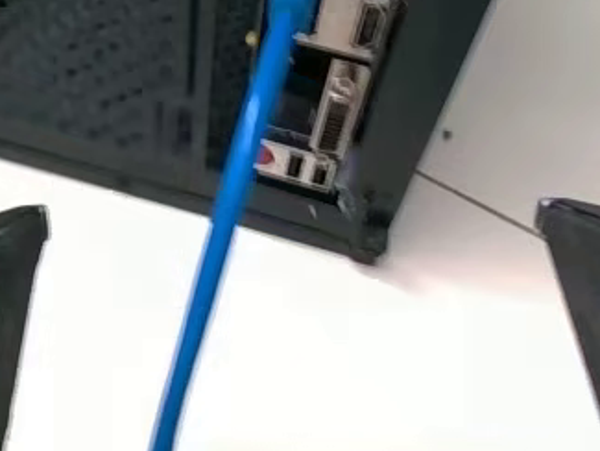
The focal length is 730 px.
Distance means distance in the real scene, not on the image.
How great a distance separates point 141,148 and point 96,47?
44 mm

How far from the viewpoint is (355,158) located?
0.220 metres

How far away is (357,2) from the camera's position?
0.175 m

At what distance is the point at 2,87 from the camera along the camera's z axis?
224 millimetres

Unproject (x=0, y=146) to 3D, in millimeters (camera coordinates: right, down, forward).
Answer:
(-108, -28, 253)

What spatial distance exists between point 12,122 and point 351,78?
120 millimetres

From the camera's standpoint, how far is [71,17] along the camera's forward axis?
192mm

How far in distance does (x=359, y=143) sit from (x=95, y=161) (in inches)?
3.70

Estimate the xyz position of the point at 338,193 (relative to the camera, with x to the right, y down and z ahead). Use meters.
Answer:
(0.012, -0.011, 0.239)

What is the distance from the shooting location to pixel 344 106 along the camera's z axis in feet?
0.675

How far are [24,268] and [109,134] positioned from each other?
5.74 inches

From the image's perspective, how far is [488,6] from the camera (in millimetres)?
162

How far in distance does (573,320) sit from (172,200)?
0.578 ft

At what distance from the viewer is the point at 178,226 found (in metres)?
0.259

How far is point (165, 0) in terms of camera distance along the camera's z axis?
181 millimetres

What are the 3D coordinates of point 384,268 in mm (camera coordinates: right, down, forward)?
(29, 15, 262)

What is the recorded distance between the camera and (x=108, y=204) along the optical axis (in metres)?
0.258
